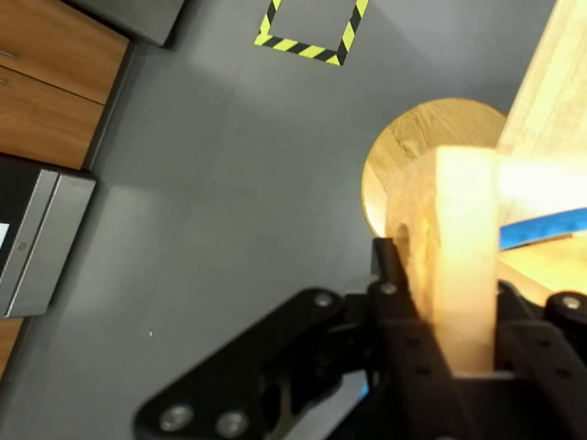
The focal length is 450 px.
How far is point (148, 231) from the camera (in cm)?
219.3
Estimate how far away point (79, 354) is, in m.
2.337
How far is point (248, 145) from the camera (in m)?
1.966
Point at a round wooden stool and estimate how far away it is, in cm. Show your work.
Location: (453, 121)
Edges: (362, 198), (481, 103)
Size in the image = √((481 − 362)² + (198 − 103)²) = 152 px
Actual size ≈ 30.3 cm
Distance = focal length × actual size / size in the image = 450 × 30.3 / 152 = 89.7 cm
